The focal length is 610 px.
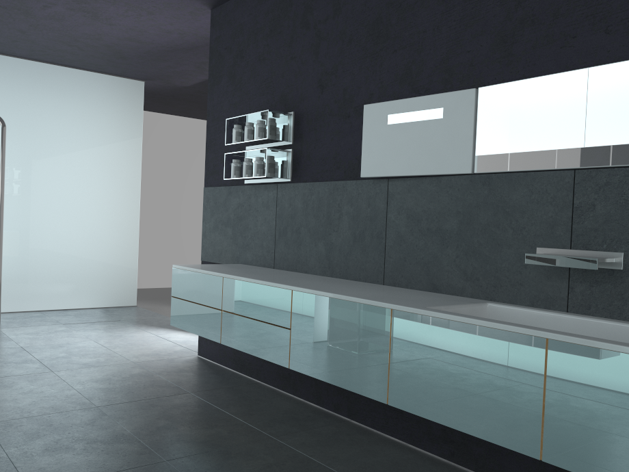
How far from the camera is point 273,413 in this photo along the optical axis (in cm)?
478

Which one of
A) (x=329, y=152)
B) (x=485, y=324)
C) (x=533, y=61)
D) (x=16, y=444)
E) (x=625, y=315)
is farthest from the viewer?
(x=329, y=152)

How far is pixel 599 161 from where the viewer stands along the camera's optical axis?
10.4 ft

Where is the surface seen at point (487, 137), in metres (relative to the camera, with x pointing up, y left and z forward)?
(0.60, -1.05, 3.71)

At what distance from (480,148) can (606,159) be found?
795 mm

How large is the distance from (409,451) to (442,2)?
3.02 meters

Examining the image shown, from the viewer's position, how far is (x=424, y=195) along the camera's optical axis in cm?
412

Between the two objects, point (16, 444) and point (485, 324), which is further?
point (16, 444)

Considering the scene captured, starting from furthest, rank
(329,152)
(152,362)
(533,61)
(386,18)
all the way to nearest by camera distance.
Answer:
1. (152,362)
2. (329,152)
3. (386,18)
4. (533,61)

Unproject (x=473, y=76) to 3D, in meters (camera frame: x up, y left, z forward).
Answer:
(1.01, -1.01, 3.85)

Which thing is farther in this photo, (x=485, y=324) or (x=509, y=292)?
(x=509, y=292)

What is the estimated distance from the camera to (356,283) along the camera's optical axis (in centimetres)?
445

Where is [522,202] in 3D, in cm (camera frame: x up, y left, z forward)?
(19, -121, 353)

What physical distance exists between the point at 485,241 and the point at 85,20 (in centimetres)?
567

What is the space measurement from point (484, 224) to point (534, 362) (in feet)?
4.13

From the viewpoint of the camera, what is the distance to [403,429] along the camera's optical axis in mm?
4254

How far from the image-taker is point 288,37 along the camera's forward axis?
17.9 feet

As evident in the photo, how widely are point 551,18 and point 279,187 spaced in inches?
108

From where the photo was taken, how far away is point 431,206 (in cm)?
407

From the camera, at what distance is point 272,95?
5639 mm

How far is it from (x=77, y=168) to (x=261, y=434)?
670cm

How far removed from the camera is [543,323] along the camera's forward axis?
3.31 metres

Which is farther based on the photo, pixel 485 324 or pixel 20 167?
pixel 20 167
